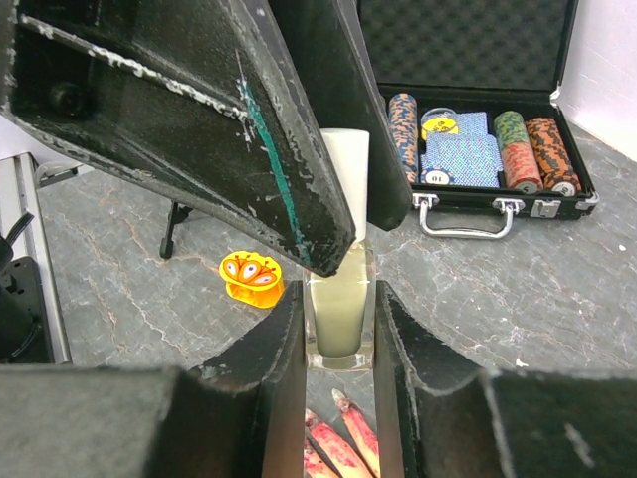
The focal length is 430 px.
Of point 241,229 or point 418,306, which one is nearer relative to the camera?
point 241,229

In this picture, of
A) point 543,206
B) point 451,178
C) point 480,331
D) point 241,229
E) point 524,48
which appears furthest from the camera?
point 524,48

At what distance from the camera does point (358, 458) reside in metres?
0.314

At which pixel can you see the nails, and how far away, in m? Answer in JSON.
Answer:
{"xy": [338, 396], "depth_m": 0.363}

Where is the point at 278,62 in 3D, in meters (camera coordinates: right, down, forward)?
(-0.008, -0.034, 0.084)

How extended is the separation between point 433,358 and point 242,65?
0.223 ft

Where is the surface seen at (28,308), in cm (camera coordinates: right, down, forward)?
(-28.4, 6.8, 43.9)

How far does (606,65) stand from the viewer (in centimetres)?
56.5

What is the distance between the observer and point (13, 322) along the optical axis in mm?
399

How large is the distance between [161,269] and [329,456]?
10.60 inches

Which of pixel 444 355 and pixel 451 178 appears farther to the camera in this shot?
pixel 451 178

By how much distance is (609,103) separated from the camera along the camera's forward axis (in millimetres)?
581

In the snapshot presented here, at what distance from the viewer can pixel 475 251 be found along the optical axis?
0.466 meters

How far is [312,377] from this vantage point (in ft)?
1.255

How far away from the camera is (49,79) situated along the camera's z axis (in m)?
0.099

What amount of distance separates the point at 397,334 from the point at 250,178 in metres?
0.046

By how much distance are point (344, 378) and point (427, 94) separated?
1.407ft

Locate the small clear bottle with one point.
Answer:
(338,324)

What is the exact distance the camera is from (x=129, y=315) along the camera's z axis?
1.442 ft
